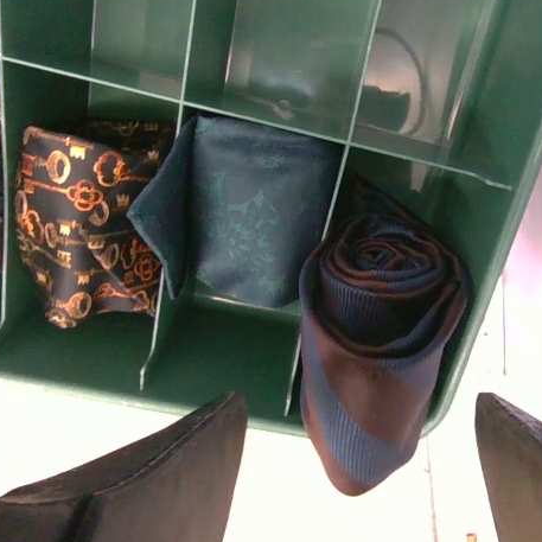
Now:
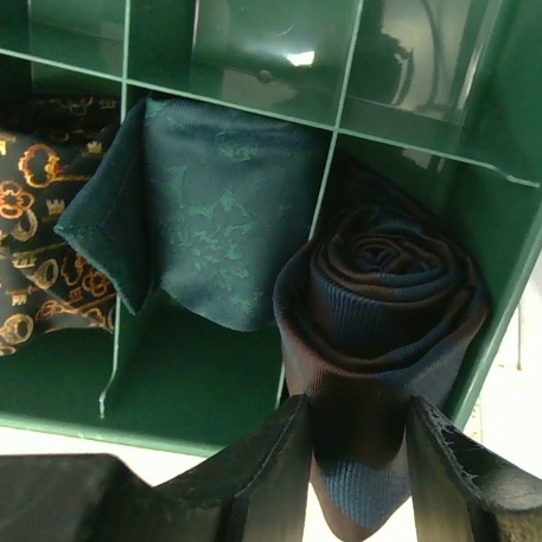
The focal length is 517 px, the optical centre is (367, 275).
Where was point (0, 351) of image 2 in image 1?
[64, 324]
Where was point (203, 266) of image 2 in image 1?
[236, 254]
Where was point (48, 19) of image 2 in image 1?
[107, 58]
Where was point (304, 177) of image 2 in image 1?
[320, 182]
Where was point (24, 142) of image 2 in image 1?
[99, 150]
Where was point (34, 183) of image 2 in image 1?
[104, 182]
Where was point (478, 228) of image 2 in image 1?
[463, 229]
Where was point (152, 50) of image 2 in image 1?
[199, 80]
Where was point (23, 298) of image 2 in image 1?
[86, 278]
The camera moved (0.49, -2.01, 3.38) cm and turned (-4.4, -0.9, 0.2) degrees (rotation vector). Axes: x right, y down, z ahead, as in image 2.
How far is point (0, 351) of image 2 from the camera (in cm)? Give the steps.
Match in image 1: (64, 324)
Lens distortion: small
Corrected for the turn = (64, 324) rotated by (4.4, 0.9, -0.2) degrees = (76, 285)
Shift in x = 76 - 0 = 76 px
Pixels from centre = 76 - 367 = -291 px
Depth = (focal length * move right - pixels from centre * move ahead) / shift = (517 * 0.49 - (-291) * 3.38) / 76 = (253.33 - (-983.58)) / 76 = 1236.91 / 76 = 16.3 cm
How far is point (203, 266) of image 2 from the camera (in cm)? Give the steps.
Match in image 1: (236, 254)
Lens distortion: small
Corrected for the turn = (236, 254) rotated by (4.4, 0.9, -0.2) degrees = (244, 215)
Shift in y = 215 - 266 = -51 px
Pixels from centre = 215 - 275 = -60 px
Depth = (focal length * move down - pixels from centre * move ahead) / shift = (517 * (-2.01) - (-60) * 3.38) / (-51) = (-1039.17 - (-202.8)) / (-51) = -836.37 / (-51) = 16.4 cm
